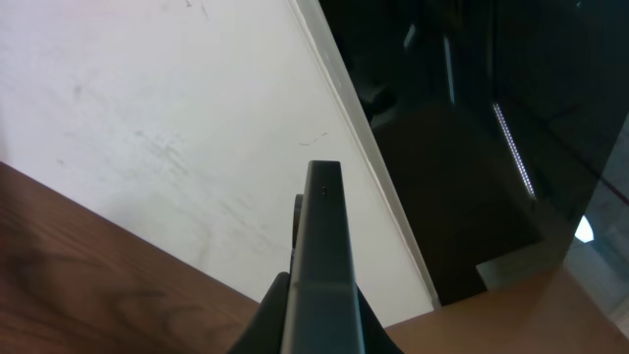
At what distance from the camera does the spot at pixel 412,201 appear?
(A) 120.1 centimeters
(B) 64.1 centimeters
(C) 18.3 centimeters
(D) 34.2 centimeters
B
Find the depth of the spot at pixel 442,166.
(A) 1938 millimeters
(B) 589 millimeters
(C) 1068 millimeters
B
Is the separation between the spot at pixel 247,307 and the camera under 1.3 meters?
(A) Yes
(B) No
A
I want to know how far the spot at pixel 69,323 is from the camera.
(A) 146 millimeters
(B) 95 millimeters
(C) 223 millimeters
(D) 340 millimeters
D
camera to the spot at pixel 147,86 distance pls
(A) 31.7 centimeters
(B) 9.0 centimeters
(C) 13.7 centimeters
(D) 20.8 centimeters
A
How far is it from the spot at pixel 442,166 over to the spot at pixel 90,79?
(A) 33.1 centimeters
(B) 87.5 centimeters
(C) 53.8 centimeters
C
